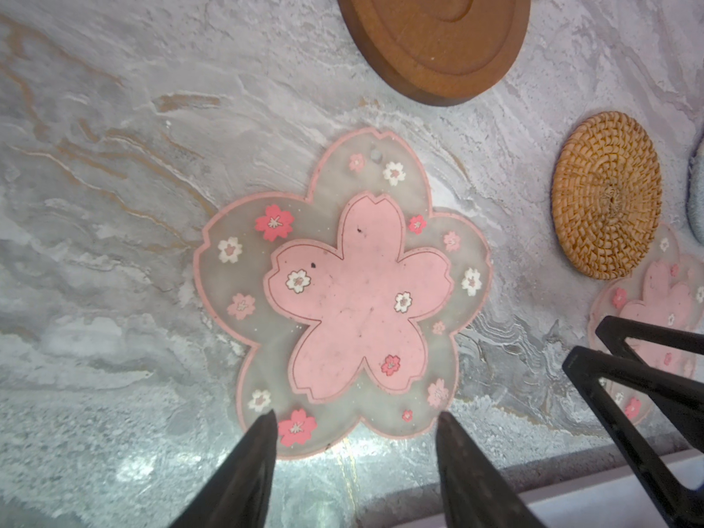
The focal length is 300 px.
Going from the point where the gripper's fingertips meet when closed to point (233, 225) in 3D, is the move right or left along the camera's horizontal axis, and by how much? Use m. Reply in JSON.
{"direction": "left", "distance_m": 0.051}

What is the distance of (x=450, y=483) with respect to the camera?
3.27 inches

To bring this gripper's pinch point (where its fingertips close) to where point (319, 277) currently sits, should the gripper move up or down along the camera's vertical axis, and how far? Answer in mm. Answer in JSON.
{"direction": "up", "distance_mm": 43}

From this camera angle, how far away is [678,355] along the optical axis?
0.256 meters

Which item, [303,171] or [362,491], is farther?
[362,491]

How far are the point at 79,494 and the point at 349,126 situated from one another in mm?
181

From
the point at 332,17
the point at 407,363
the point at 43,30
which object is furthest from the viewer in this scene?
the point at 407,363

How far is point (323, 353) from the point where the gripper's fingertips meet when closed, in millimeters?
52

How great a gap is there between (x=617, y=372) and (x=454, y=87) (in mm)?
150

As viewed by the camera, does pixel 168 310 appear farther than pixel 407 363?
No

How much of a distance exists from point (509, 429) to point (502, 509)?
6.52 inches

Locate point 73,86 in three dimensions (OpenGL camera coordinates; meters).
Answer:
(-0.099, 0.060, -0.106)

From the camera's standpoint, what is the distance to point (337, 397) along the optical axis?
15.0cm

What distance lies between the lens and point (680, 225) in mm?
245

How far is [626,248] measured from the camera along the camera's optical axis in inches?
8.25

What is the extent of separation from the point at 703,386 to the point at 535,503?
0.143 metres

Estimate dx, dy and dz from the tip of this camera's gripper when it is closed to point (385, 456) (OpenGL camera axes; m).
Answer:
(0.017, -0.050, -0.069)

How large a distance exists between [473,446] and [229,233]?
112 mm

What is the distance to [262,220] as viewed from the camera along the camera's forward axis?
0.130 m

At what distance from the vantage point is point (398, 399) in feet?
0.534

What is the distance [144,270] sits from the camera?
0.388 feet

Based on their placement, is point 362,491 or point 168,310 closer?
point 168,310

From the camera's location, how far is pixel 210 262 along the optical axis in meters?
0.125

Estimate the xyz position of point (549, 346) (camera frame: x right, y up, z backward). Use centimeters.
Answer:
(13.5, -5.3, -20.2)

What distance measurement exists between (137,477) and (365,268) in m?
0.127

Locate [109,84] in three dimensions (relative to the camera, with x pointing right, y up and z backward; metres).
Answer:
(-0.089, 0.062, -0.110)

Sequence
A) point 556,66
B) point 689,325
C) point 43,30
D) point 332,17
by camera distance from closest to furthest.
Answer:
point 43,30 < point 332,17 < point 556,66 < point 689,325
